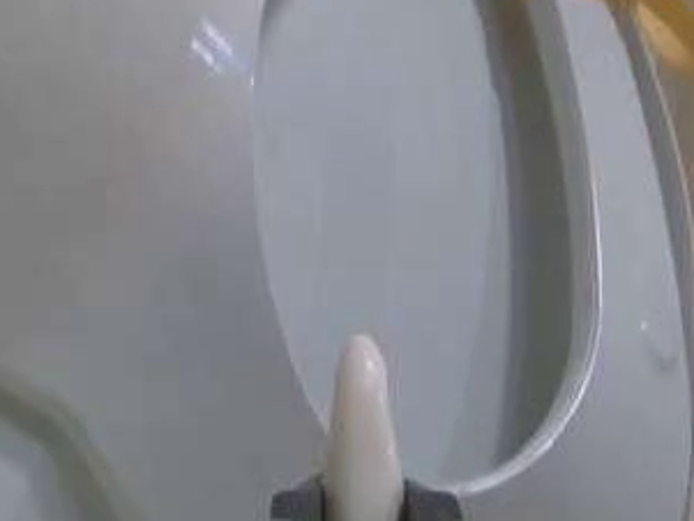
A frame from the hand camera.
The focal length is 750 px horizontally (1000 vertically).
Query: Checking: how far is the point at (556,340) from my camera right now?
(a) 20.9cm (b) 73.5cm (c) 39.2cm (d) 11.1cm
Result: (c) 39.2cm
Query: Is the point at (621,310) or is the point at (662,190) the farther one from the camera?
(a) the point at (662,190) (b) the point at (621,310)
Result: (a) the point at (662,190)
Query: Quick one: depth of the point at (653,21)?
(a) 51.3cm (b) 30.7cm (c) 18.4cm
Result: (a) 51.3cm
